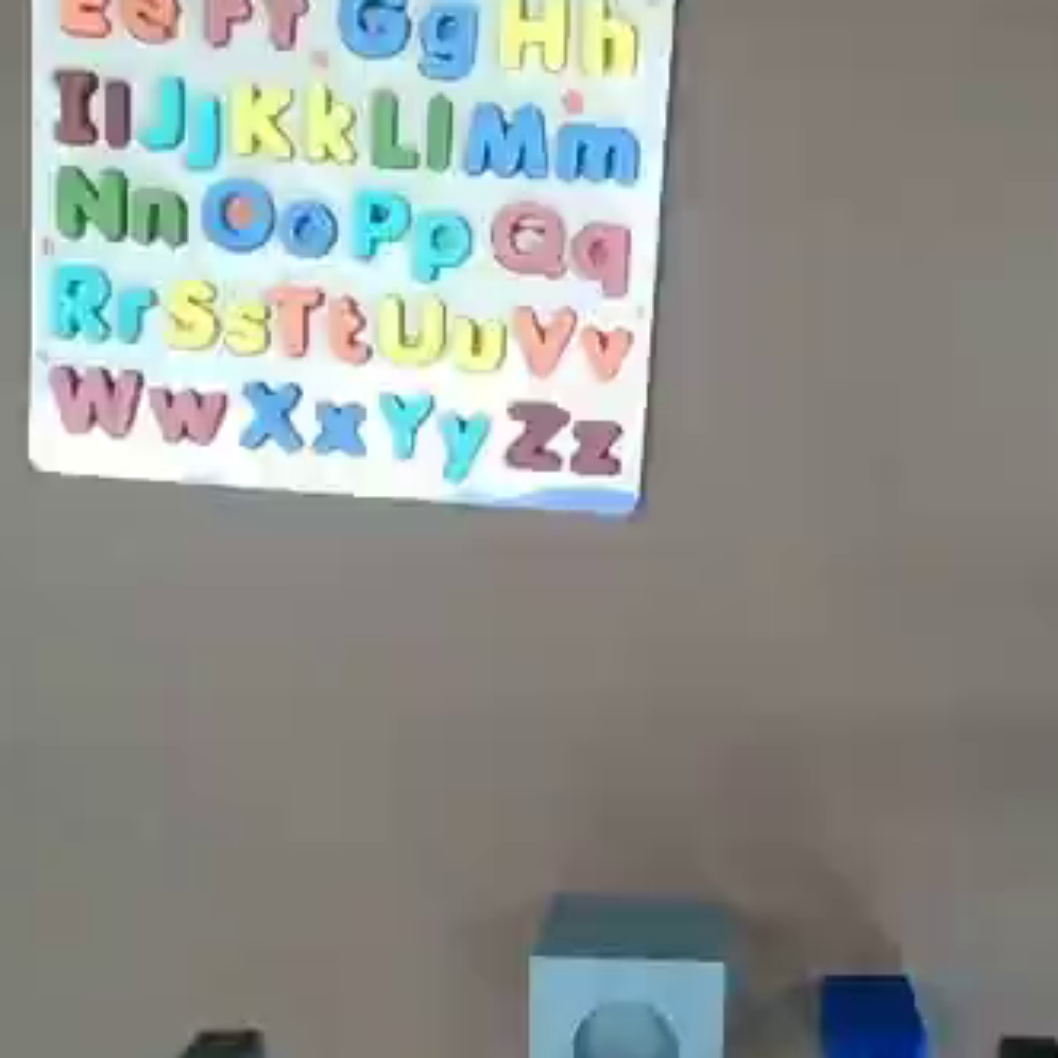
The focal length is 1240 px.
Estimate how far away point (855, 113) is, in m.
0.58
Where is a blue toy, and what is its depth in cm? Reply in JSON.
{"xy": [871, 1027], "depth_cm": 59.6}
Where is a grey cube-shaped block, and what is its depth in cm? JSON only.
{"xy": [623, 970], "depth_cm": 56.8}
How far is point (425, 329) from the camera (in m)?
0.60
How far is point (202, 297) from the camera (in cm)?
59.7
